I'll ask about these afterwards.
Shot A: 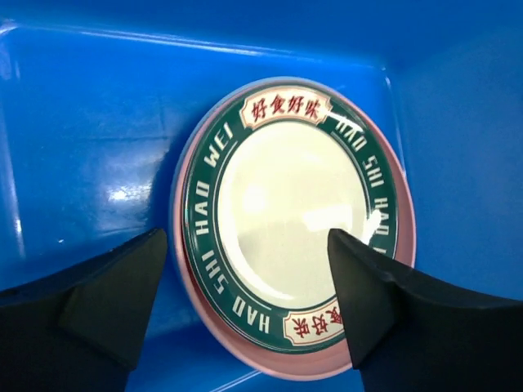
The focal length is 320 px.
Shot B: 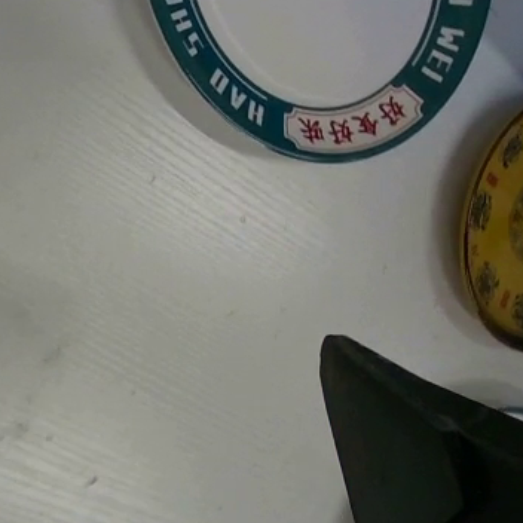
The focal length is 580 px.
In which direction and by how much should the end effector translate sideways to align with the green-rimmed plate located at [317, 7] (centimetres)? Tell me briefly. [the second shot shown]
6.9 cm right, more or less.

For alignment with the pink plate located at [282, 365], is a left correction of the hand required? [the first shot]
No

